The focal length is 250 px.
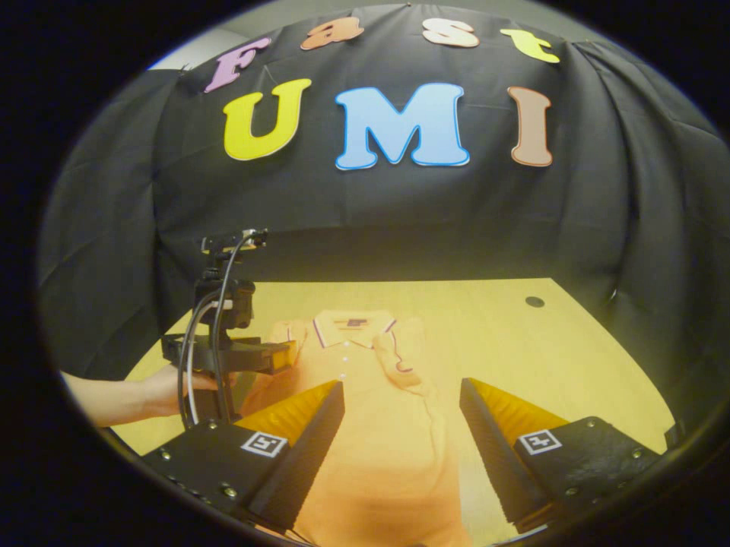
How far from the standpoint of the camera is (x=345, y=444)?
247 millimetres

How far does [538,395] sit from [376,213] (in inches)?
23.60

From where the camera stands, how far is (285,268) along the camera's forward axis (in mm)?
726

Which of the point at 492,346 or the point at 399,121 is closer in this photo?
the point at 492,346

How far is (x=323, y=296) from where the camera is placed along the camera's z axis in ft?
2.070

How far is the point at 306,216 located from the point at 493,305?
56.6 centimetres

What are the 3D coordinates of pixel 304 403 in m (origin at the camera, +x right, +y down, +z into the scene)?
(-0.037, 0.081, 0.115)

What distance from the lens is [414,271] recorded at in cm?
68.3

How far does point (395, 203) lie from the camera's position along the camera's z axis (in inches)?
24.30

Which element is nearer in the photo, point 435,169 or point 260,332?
point 260,332

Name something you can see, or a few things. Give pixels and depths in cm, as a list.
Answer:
- shirt (369, 434): 26.2 cm

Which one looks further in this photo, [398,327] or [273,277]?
[273,277]

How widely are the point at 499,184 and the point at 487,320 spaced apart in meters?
0.416

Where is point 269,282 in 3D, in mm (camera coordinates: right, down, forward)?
(-309, 30, 740)

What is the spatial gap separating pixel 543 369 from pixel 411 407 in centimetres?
24.9

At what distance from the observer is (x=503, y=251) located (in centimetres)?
62.1

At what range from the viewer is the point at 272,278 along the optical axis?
744mm

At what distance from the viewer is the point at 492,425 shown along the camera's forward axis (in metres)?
0.077
